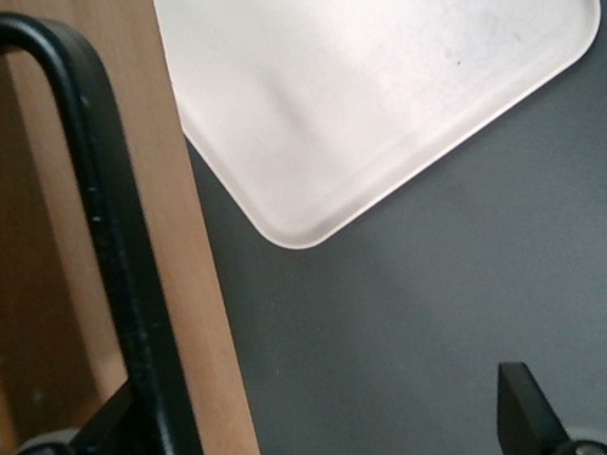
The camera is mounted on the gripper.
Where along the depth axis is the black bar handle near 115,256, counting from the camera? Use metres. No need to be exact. Around 0.12 metres.
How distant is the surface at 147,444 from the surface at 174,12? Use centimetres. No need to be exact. About 32 centimetres apart.
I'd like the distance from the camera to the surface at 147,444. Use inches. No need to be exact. Roughly 5 inches from the viewpoint.
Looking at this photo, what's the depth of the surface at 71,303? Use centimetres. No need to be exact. It's 15 centimetres away.
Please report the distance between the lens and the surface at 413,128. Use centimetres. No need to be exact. 36 centimetres, roughly.
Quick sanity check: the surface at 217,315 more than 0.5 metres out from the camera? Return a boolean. False
